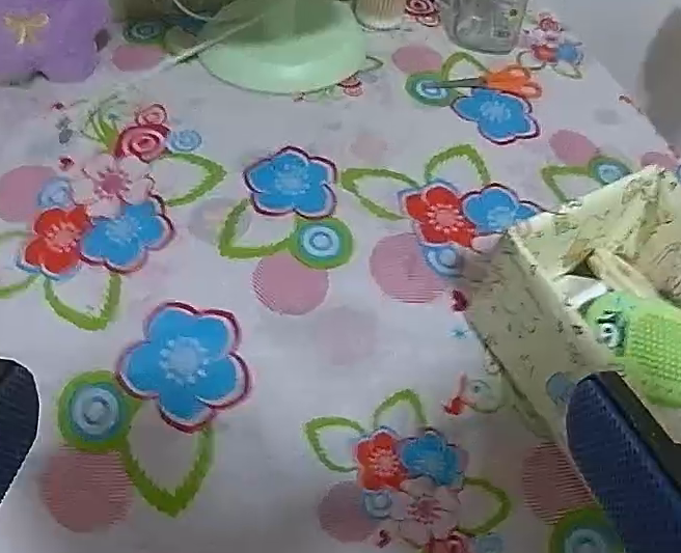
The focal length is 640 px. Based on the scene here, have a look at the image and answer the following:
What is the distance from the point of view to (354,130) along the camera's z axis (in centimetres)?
56.8

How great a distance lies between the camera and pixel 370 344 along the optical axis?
43.5cm

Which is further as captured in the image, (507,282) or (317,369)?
(317,369)

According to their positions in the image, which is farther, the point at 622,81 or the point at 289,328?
the point at 622,81

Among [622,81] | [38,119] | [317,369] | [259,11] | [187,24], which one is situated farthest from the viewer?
[622,81]

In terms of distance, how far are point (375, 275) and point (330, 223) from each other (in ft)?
0.192

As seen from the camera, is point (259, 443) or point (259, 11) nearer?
point (259, 443)

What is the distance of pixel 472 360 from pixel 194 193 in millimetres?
255

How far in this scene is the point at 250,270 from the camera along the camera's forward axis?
46.4 cm

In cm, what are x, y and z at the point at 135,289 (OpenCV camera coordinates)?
(-14.7, 1.2, 44.4)

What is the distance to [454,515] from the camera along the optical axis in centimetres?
36.6

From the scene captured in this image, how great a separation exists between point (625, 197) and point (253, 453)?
0.300 m

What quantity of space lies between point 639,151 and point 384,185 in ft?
0.904

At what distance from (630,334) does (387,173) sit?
0.254 m

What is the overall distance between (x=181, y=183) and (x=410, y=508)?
1.025ft

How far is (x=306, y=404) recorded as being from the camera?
40.5 cm

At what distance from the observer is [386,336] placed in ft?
1.443

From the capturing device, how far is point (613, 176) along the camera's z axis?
560mm

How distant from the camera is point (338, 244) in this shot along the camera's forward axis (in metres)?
0.486

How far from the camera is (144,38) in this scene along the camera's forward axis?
636 mm

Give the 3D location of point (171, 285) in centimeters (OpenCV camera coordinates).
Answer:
(-12.1, 0.8, 45.0)

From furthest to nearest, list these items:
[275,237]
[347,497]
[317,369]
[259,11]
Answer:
[259,11] > [275,237] > [317,369] > [347,497]

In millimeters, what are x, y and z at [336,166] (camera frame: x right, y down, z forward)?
(-3, -93, 538)
